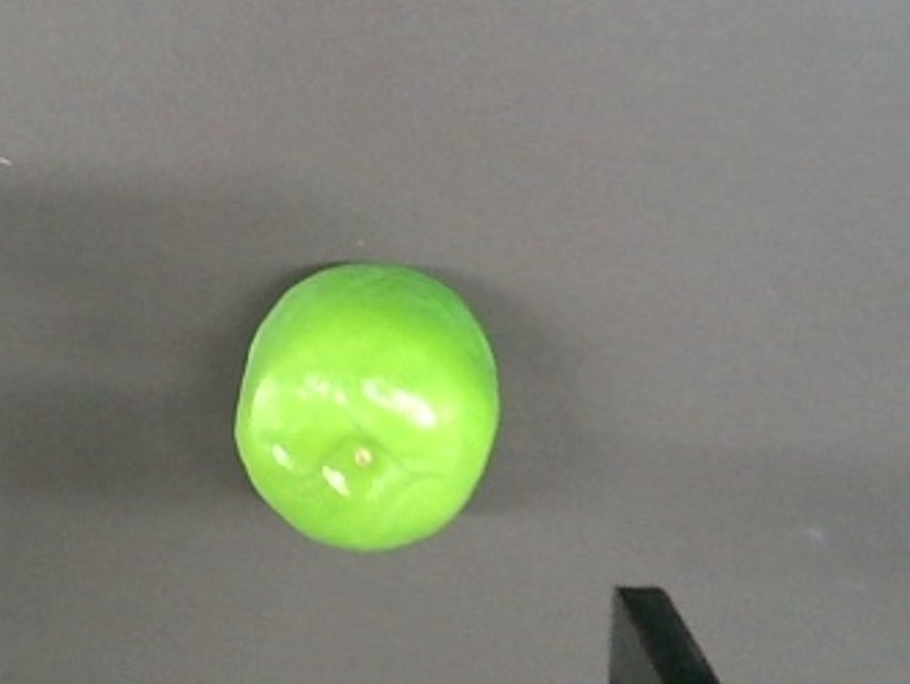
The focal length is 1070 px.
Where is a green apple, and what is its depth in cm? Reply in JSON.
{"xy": [368, 417], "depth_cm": 27.9}
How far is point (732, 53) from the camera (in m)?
0.32
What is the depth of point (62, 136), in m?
0.33
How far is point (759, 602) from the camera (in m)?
0.36
